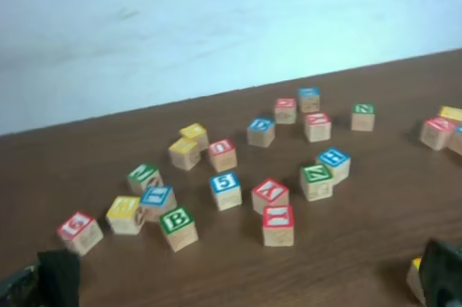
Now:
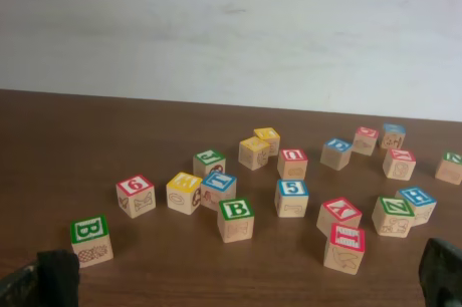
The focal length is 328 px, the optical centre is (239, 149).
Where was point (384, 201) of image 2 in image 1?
[305, 170]
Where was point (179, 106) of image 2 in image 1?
[103, 121]
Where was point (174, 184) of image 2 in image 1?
[113, 211]
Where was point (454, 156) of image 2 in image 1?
[362, 106]
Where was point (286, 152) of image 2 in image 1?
[214, 146]
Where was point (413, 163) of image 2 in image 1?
[328, 123]
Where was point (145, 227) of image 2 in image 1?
[97, 260]
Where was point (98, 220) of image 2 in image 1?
hidden
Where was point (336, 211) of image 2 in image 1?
[266, 193]
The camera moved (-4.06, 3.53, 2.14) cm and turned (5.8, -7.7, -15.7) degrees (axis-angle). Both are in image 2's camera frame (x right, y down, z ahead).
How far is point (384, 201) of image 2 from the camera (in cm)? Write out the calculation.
In image 1: (305, 170)
Lens distortion: small
Corrected for the turn = (305, 170) rotated by (-5.8, 7.7, 15.7) degrees = (340, 229)
Disparity in x = 340 - 384 = -44 px
Pixels from centre = 340 - 239 = 101 px
Depth = (focal length * move right - pixels from centre * move ahead) / disparity = (328 * (-4.06) - 101 * 2.14) / (-44) = (-1331.68 - 216.14) / (-44) = -1547.82 / (-44) = 35.2 cm
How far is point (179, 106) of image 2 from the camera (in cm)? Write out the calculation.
In image 1: (103, 121)
Lens distortion: small
Corrected for the turn = (103, 121) rotated by (-5.8, 7.7, 15.7) degrees = (160, 126)
Disparity in y = 126 - 106 = 20 px
Pixels from centre = 126 - 149 = -23 px
Depth = (focal length * move down - pixels from centre * move ahead) / disparity = (328 * 3.53 - (-23) * 2.14) / 20 = (1157.84 - (-49.22)) / 20 = 1207.06 / 20 = 60.4 cm
